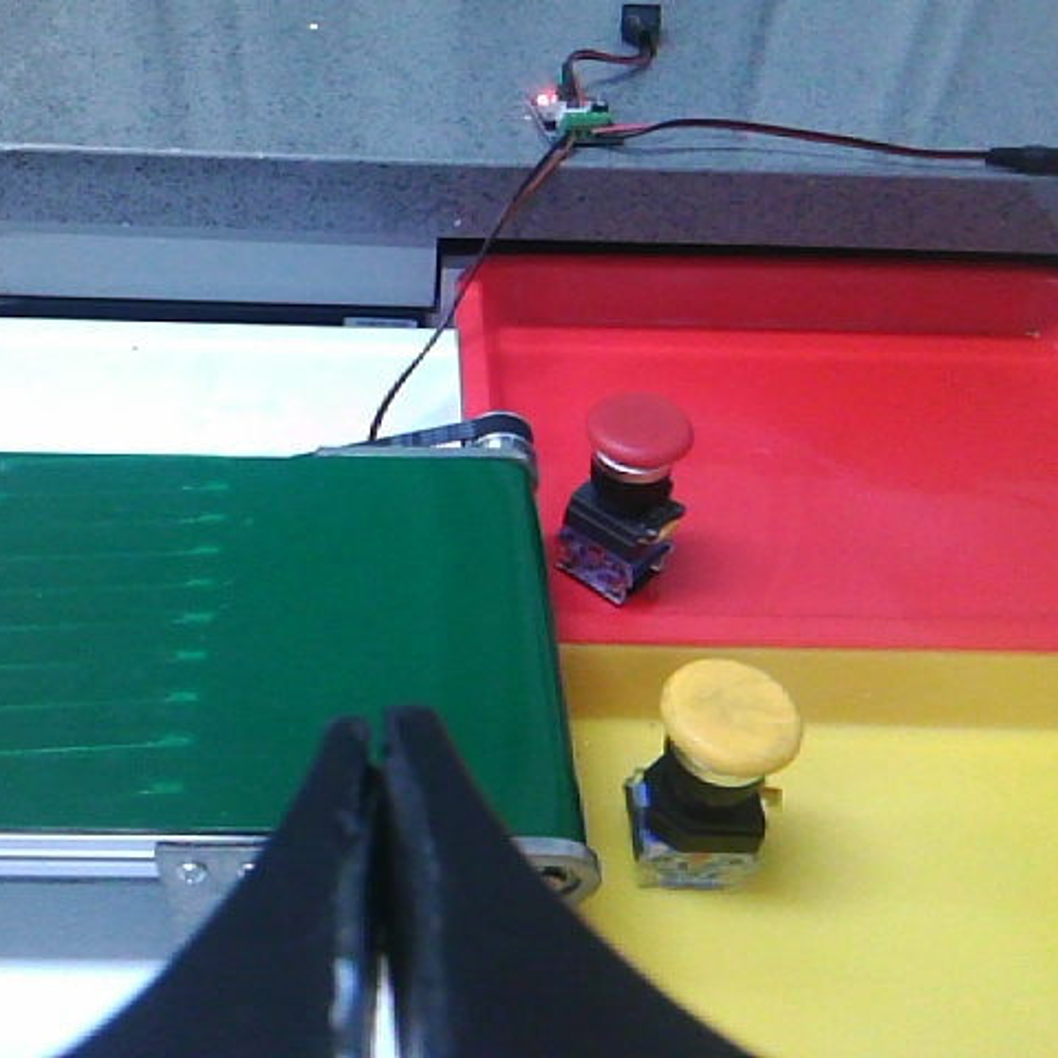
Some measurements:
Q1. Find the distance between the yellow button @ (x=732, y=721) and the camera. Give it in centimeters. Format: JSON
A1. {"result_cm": 29.4}

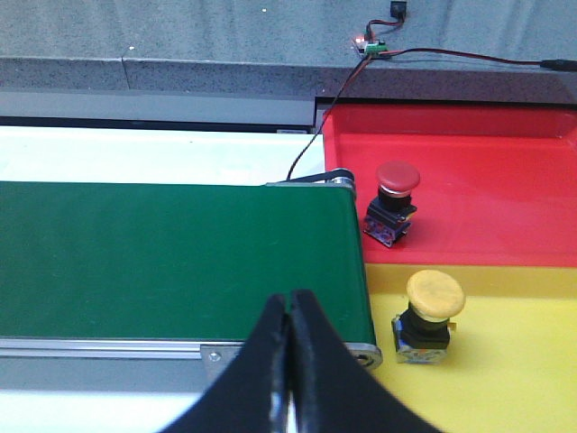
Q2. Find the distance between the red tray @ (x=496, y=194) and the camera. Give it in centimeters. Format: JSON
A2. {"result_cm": 48.4}

